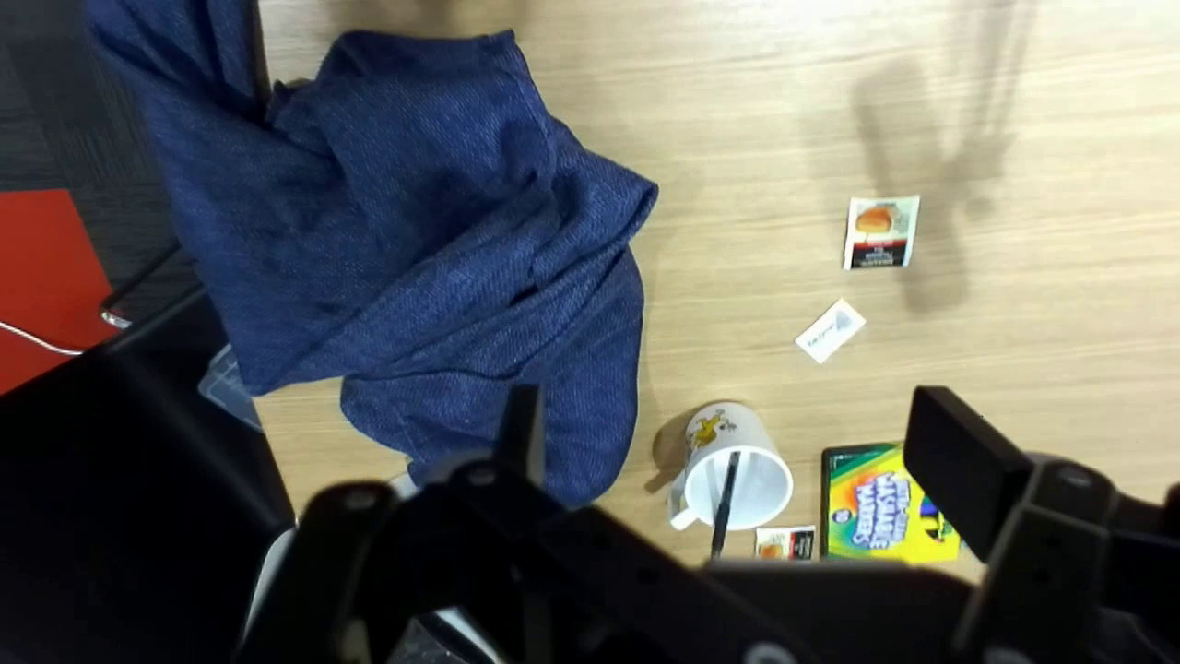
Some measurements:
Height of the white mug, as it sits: 9.9 cm
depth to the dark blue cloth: 49.5 cm
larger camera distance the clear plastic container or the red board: The red board
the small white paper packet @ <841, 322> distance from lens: 61.9 cm
